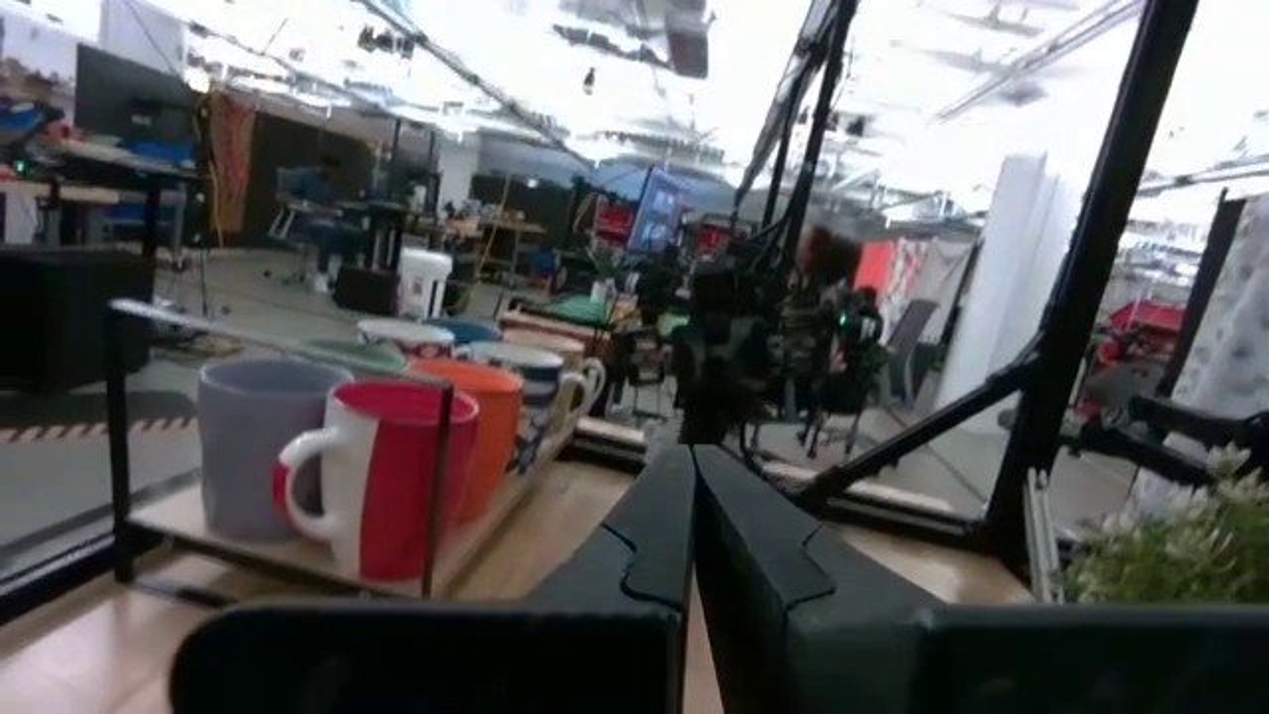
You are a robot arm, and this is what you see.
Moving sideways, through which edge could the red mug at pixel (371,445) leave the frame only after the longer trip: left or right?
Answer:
right
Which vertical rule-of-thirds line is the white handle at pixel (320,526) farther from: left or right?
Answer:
right
